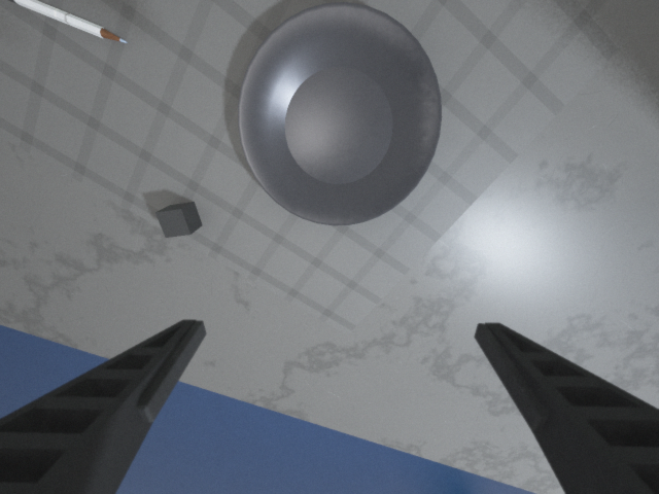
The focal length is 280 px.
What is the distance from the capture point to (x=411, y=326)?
34.0 cm

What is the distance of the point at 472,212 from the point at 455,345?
17.4 centimetres

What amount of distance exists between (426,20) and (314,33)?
0.088m

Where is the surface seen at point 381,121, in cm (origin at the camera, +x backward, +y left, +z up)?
(-24.3, -4.5, 10.9)

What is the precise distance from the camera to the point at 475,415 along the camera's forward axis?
403 millimetres

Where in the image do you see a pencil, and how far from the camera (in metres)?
[67, 19], 0.216 metres

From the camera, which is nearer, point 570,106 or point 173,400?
point 570,106

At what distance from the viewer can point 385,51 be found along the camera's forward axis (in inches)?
8.44

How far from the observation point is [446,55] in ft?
0.737

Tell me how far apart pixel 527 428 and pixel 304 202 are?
46.9cm

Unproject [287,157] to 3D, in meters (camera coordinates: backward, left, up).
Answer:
(-0.255, 0.038, 0.082)

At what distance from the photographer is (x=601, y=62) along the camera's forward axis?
0.224 m

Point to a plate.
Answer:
[339,113]

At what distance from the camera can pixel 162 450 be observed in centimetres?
155.1

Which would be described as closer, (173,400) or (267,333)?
(267,333)

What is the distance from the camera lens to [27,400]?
1407mm

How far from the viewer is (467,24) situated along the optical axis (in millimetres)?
216

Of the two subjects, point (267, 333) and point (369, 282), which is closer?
point (369, 282)

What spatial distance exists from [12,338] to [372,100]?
183.1 cm

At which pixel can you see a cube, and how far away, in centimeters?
(179, 219), 26.2 centimeters
